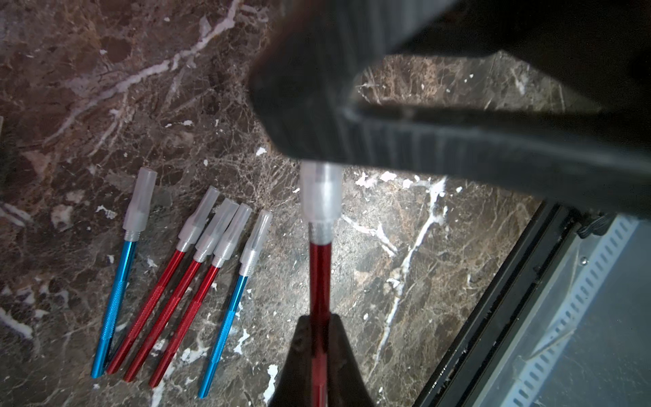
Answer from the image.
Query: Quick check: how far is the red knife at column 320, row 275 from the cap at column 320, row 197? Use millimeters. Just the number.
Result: 27
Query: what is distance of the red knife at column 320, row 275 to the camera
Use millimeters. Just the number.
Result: 76
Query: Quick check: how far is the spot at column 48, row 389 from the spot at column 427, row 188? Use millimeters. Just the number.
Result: 325
